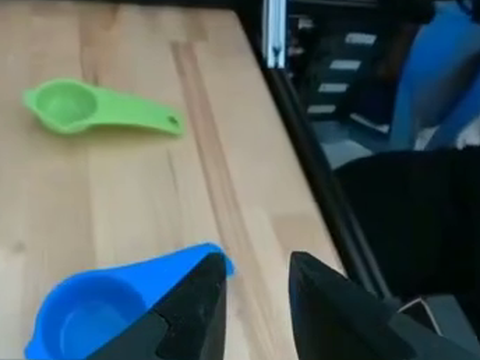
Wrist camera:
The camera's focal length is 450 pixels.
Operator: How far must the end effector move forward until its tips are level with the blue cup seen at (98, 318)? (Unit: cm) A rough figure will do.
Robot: ~15 cm.
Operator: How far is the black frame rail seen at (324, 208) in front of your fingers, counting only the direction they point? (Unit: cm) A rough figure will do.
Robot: ~27 cm.
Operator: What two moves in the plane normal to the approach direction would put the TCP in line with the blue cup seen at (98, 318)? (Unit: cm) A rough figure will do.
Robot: Left by 8 cm / down by 12 cm.
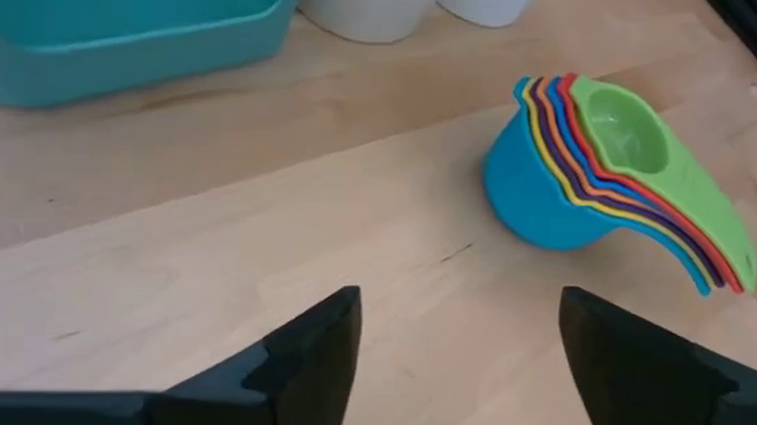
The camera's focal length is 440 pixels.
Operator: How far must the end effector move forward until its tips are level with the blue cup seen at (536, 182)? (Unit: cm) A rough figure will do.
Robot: ~11 cm.
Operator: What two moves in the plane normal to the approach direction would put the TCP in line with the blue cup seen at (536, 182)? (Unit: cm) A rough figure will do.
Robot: Right by 5 cm / up by 0 cm.
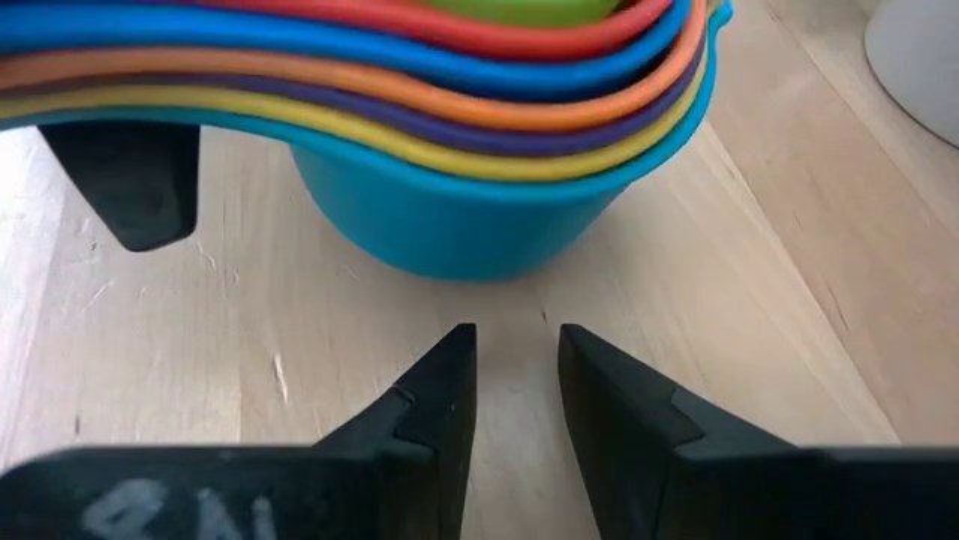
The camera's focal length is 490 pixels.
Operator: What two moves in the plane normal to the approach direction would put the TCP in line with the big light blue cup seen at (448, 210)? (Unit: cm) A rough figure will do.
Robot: Left by 2 cm / up by 4 cm.
